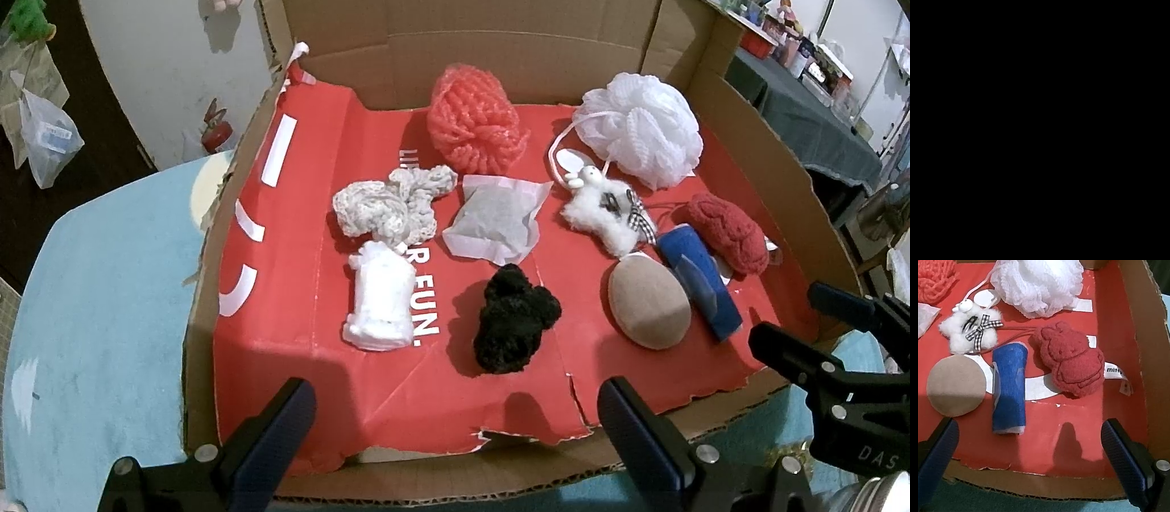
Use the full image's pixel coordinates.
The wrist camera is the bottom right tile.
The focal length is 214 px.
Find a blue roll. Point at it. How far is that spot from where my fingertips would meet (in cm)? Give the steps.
Where the fingertips would meet: pixel (1030, 422), depth ≈ 12.9 cm
Blue roll: pixel (1009, 385), depth ≈ 15.9 cm
Forward = object depth - fingertip depth = 15.9 - 12.9 = 3.0 cm
Right of the fingertips ≈ -1.6 cm
Down from the fingertips ≈ -2.0 cm
Distance = sqrt(forward^2 + right^2 + down^2) = sqrt(3.0^2 + (-1.6)^2 + (-2.0)^2) = 3.9 cm
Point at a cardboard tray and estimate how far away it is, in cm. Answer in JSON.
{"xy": [1158, 336], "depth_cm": 12.4}
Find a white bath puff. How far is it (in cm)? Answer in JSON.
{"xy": [1040, 276], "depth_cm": 17.7}
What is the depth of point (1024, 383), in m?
0.17
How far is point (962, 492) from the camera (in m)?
0.14
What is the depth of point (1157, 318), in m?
0.13
